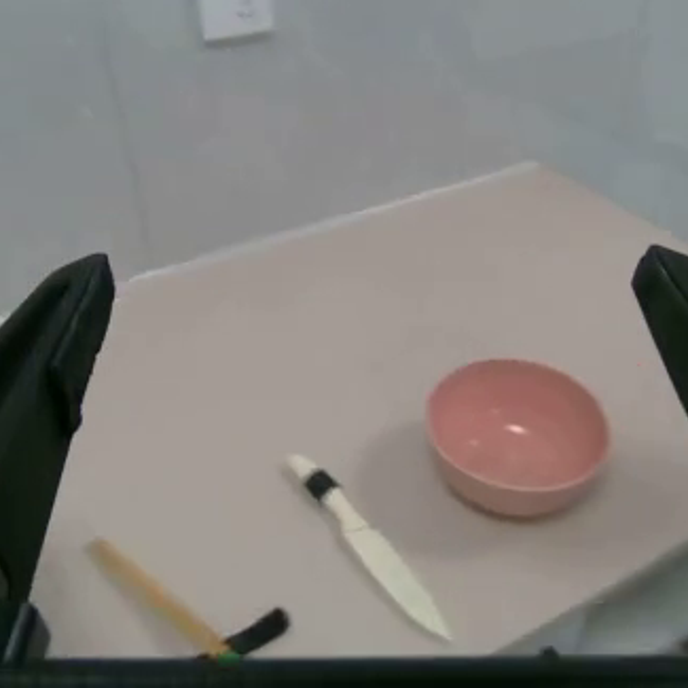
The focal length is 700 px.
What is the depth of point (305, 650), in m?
0.488
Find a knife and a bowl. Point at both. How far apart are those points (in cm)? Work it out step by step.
Knife: at (377, 553), depth ≈ 54.2 cm
Bowl: at (517, 424), depth ≈ 62.7 cm
Gap in the image plane ≈ 15.8 cm
Depth gap = 62.7 − 54.2 = 8.5 cm
Distance = √(gap in the image plane² + depth gap²) = √(15.8² + 8.5²) = 17.9 cm
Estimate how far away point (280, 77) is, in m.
0.835
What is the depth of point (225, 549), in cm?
56.5
